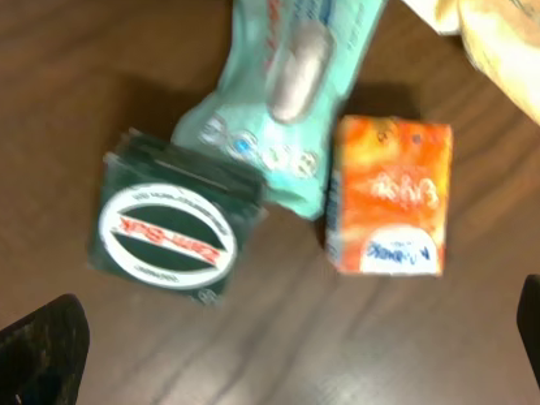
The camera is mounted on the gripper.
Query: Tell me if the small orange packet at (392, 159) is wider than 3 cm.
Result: yes
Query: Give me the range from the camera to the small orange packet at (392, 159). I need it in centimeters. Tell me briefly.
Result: Roughly 19.2 cm.
